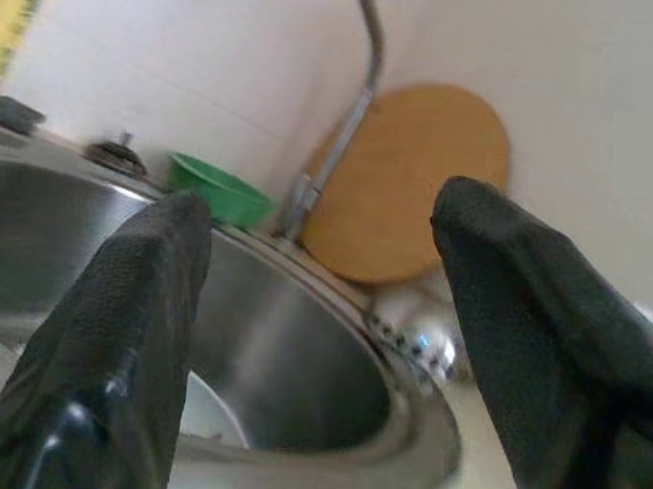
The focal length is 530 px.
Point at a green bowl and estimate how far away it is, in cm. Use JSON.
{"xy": [235, 201], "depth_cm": 61.2}
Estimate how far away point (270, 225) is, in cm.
71.3
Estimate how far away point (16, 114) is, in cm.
54.1
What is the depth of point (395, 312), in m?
0.504
